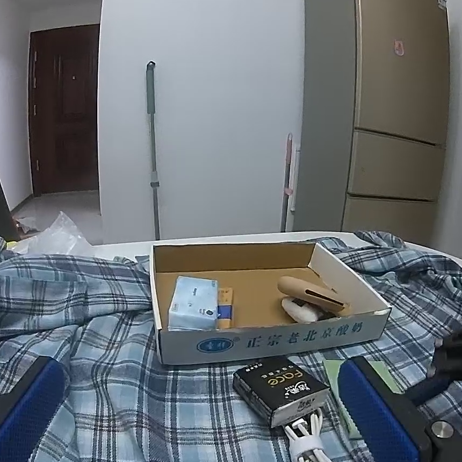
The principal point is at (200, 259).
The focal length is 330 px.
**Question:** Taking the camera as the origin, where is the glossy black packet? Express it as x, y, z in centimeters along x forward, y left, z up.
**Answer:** 22.5, -5.7, -9.3

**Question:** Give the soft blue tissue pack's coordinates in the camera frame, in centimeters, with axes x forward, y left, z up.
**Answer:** 29.5, 0.7, -3.6

